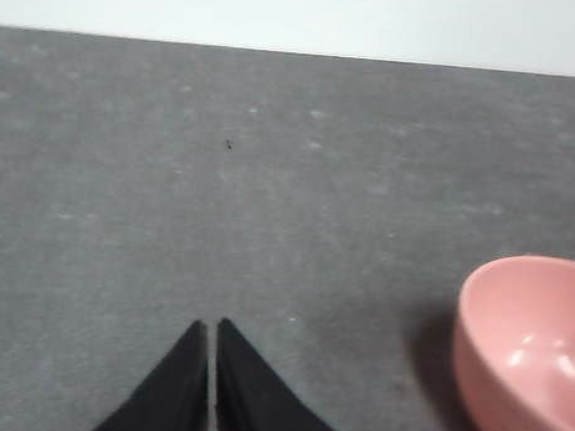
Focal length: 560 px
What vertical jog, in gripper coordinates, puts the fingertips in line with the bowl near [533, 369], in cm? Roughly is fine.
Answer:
The up/down move of the end effector in its own frame that lines it up with the bowl near [533, 369] is 11 cm down.
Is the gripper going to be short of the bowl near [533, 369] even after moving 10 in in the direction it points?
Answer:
no
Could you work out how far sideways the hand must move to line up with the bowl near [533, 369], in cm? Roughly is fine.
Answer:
Measured left/right from the fingertips, the bowl near [533, 369] sits 16 cm right.
